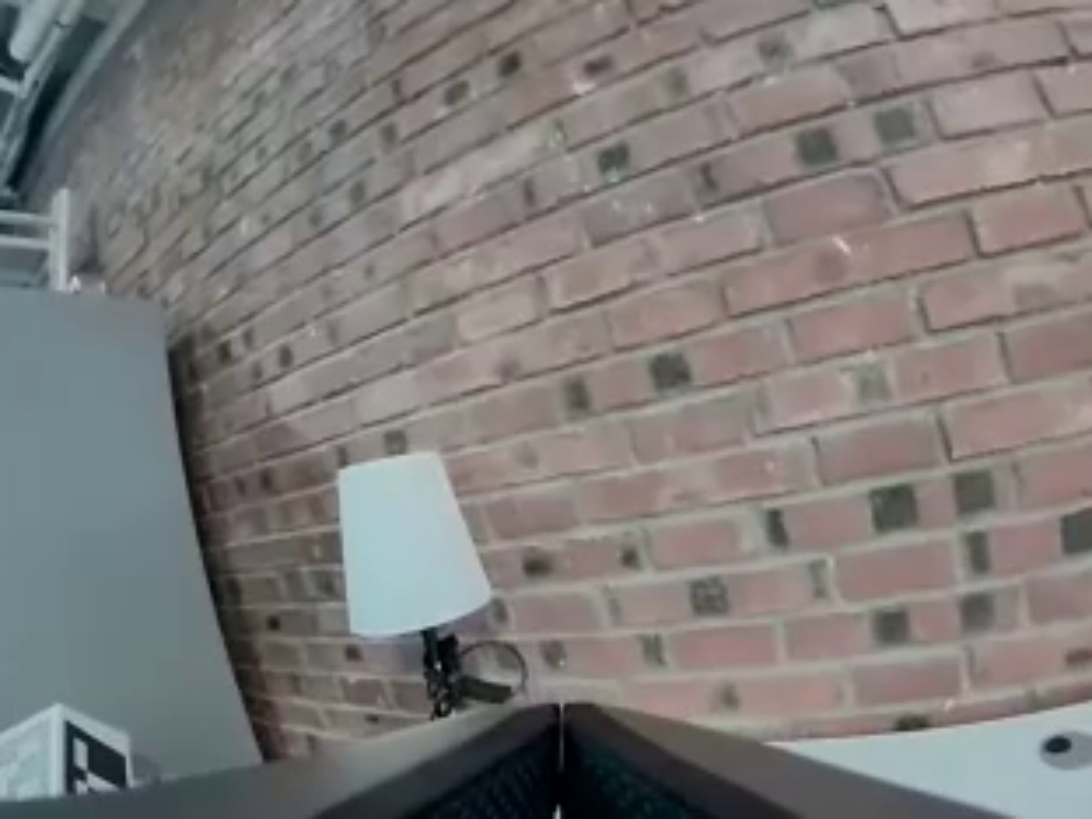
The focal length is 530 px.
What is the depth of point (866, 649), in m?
0.461
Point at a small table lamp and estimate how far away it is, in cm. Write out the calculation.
Pixel: (414, 575)
Endpoints: (349, 600), (480, 574)
Size in the image = √((480 - 349)² + (600 - 574)²) = 134 px
Real size ≈ 13.9 cm
Distance from the camera = focal length · real size / size in the image = 530 · 13.9 / 134 = 55.0 cm
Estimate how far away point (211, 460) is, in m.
0.857
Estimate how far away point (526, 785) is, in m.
0.092
